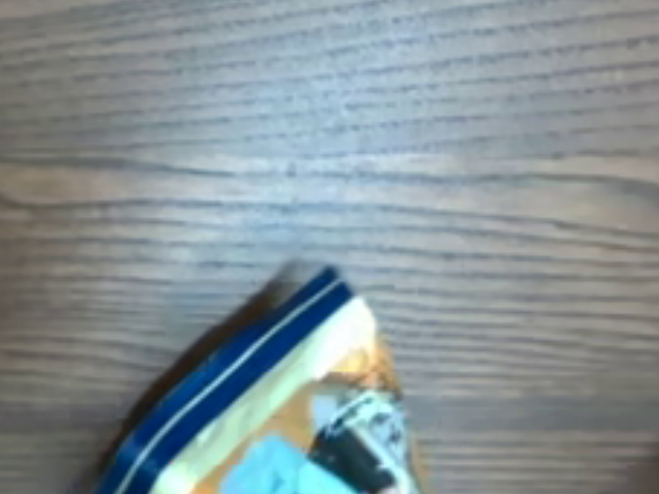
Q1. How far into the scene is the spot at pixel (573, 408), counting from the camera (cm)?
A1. 30.3

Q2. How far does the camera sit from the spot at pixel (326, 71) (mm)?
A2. 285

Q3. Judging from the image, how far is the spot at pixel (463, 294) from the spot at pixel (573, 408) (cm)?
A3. 4.9

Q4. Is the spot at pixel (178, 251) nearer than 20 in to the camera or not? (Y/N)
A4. Y

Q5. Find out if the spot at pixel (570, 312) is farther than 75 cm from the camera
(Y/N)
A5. N

